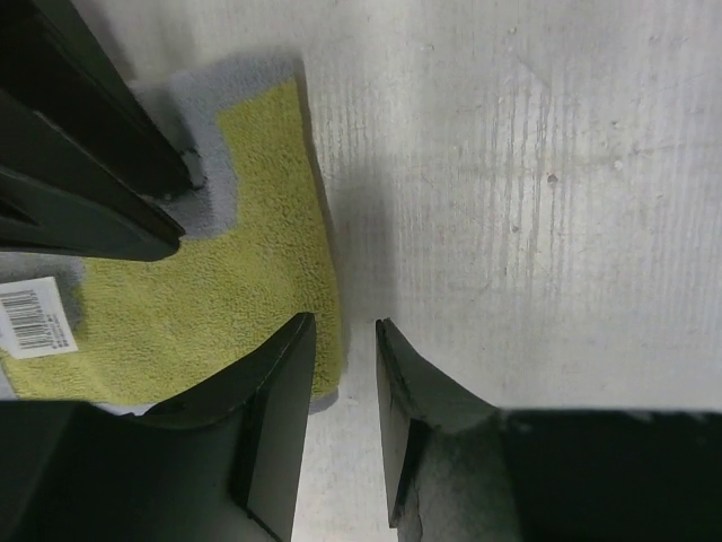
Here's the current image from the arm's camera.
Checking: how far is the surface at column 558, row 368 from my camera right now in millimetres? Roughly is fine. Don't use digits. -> One hundred seventy-three millimetres.
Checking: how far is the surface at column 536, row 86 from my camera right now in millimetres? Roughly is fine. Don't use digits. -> One hundred forty-three millimetres.
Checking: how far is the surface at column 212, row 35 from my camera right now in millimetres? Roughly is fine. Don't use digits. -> One hundred fifty millimetres.
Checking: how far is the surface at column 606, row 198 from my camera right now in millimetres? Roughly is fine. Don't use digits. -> One hundred fifty-one millimetres.
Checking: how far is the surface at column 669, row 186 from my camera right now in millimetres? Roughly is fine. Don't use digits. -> One hundred forty-eight millimetres.
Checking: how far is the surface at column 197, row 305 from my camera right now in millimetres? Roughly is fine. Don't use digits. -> One hundred sixty-seven millimetres.
